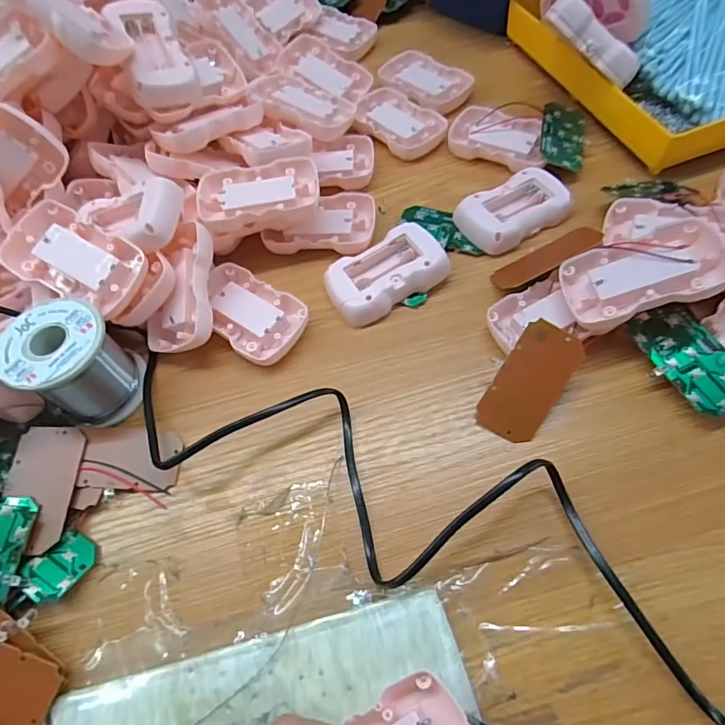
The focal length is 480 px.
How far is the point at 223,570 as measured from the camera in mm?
270

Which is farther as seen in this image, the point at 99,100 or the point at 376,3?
the point at 376,3

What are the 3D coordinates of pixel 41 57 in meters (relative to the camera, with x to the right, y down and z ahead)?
(-0.224, -0.214, 0.338)

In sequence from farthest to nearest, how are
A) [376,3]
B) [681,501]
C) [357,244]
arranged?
[376,3] > [357,244] > [681,501]

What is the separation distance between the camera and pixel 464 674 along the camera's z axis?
23.4cm

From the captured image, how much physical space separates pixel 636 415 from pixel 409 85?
1.186ft

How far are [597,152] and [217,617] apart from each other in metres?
0.449

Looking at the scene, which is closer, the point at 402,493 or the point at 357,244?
the point at 402,493

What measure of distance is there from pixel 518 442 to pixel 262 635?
17.9cm

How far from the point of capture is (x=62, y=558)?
0.897 feet

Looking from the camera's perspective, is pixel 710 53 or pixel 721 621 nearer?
pixel 721 621

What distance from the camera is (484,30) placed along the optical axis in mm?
515

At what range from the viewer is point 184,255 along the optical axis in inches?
13.13

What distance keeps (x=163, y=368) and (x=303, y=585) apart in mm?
178

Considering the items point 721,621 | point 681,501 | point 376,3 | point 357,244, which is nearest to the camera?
point 721,621

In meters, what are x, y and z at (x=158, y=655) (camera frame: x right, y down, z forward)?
(-0.106, 0.151, 0.250)

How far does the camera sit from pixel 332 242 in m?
0.371

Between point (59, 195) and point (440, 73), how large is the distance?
1.174 ft

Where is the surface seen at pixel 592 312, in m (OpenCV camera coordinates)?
(0.148, -0.032, 0.311)

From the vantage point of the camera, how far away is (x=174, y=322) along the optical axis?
33.0cm

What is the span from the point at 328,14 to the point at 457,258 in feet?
1.176

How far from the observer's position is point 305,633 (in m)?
0.247

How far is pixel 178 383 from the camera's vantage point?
13.16 inches
